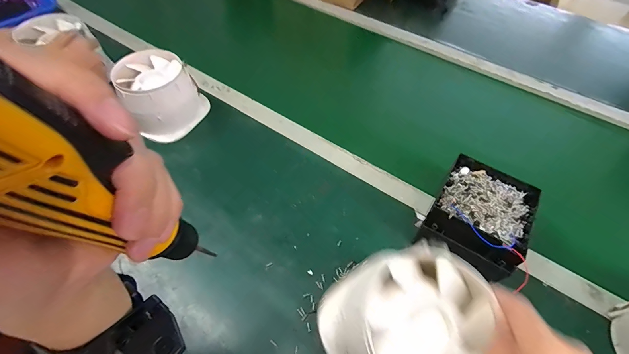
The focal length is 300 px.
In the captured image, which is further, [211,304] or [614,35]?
[614,35]

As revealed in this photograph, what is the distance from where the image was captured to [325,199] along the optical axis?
481 millimetres

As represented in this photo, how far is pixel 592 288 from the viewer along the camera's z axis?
0.422m

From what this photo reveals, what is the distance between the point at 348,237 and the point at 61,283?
0.343m

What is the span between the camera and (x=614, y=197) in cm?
88.6

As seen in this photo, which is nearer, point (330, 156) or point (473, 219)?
point (473, 219)

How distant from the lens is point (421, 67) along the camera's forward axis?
2.974 feet

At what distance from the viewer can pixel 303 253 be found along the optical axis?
0.428 meters

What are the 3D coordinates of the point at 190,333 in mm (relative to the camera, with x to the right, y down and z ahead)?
(-151, 190, 368)

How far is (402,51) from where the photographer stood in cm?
89.6

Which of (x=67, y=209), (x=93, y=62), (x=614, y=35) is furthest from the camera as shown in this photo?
(x=614, y=35)

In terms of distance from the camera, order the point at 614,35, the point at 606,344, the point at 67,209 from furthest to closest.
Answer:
the point at 614,35 → the point at 606,344 → the point at 67,209

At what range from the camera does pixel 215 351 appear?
1.185 ft

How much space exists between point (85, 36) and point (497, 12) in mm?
989

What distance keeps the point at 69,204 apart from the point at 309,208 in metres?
0.376

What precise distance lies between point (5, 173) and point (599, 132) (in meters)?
1.206

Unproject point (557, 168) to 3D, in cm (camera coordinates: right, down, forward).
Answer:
(76.3, -2.6, 95.2)

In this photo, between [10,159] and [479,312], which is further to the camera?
[479,312]

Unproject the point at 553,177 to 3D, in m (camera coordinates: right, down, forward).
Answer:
(0.760, 0.002, 0.963)

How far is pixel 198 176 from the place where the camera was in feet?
1.683

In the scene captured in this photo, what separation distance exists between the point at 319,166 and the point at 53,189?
1.417 ft

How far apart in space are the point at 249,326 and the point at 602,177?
1.079 metres

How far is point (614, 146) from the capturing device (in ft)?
2.822
